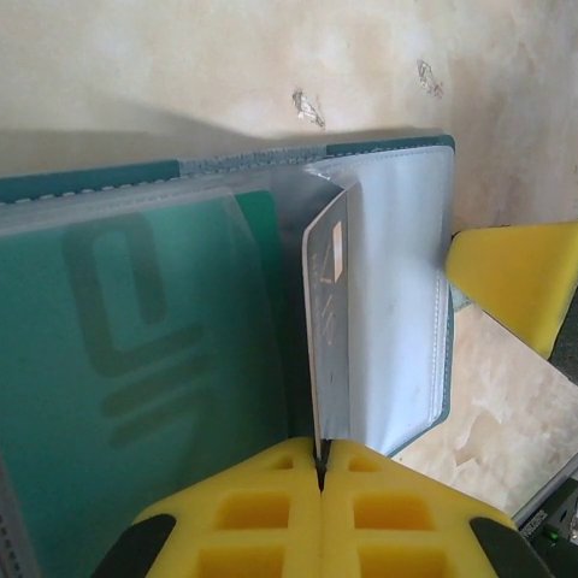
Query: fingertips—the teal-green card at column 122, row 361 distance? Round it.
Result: The distance separating the teal-green card at column 122, row 361 from the fingertips is 0.04 m.
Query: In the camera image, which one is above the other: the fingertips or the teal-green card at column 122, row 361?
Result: The teal-green card at column 122, row 361 appears above the fingertips in the camera image.
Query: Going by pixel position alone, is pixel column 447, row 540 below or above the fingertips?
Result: In the camera image, pixel column 447, row 540 is below the fingertips.
